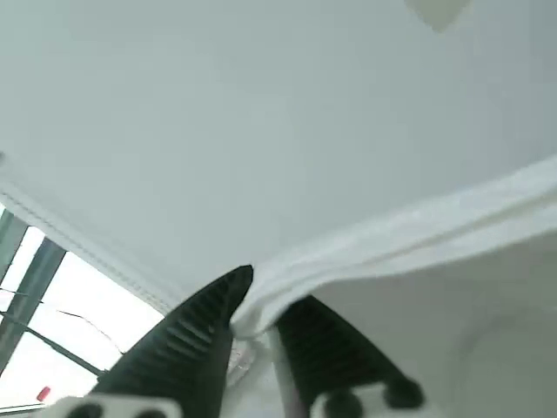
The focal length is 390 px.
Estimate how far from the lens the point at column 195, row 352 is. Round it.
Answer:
9 centimetres.
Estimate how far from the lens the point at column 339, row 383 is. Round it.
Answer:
8 centimetres.
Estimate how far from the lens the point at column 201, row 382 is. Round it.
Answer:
9 centimetres.
